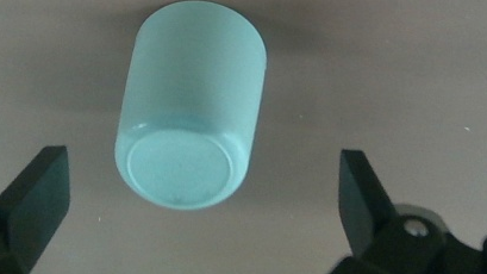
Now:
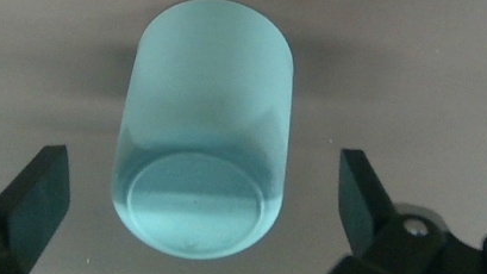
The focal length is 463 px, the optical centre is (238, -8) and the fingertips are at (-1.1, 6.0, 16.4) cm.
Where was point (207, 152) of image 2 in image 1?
[190, 129]
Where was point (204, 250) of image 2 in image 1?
[189, 202]
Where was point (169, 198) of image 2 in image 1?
[160, 163]
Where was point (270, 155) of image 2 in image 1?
[241, 130]
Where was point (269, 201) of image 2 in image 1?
[238, 166]
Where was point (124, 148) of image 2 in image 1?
[124, 125]
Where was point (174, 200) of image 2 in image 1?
[164, 165]
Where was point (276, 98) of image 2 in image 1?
[250, 86]
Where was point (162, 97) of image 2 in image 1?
[154, 86]
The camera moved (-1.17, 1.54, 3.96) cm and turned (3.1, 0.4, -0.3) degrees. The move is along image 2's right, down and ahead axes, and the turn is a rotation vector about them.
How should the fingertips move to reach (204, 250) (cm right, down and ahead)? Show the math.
Same point in image 1: (189, 202)
Lens distortion: small
Without the rotation = (189, 202) rotated by (-3.1, -0.4, 0.3) degrees = (183, 233)
Parallax in x = 183 − 204 = -21 px
Pixels from centre = 183 − 238 = -55 px
Depth = (focal length × move right − pixels from centre × move ahead) / parallax = (463 × (-1.17) − (-55) × 3.96) / (-21) = (-541.71 − (-217.8)) / (-21) = -323.91 / (-21) = 15.4 cm
Right of the camera = (x − centre x) × depth / focal length = (204 − 238) × 15.4 / 463 = -1.1 cm
Down from the camera = (y − centre y) × depth / focal length = (250 − (-8)) × 15.4 / 463 = 8.6 cm
From the fingertips = (right, down, depth) − fingertips = (-1.1, 8.6, 15.4) − (-1.1, 6.0, 16.4) = (0.0, 2.6, -1.0) cm
Is that point where the fingertips would close? no
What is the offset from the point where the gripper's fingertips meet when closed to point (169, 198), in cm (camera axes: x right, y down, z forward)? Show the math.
Same point in image 1: (160, 163)
Lens distortion: small
Without the rotation = (160, 163) rotated by (-3.1, -0.4, 0.3) degrees = (154, 192)
Parallax in x = 154 − 169 = -15 px
Pixels from centre = 154 − 238 = -84 px
Depth = (focal length × move right − pixels from centre × move ahead) / parallax = (463 × (-1.17) − (-84) × 3.96) / (-15) = (-541.71 − (-332.64)) / (-15) = -209.07 / (-15) = 13.9 cm
Right of the camera = (x − centre x) × depth / focal length = (169 − 238) × 13.9 / 463 = -2.1 cm
Down from the camera = (y − centre y) × depth / focal length = (198 − (-8)) × 13.9 / 463 = 6.2 cm
From the fingertips = (right, down, depth) − fingertips = (-2.1, 6.2, 13.9) − (-1.1, 6.0, 16.4) = (-1.0, 0.2, -2.5) cm
Is that point where the fingertips would close? yes
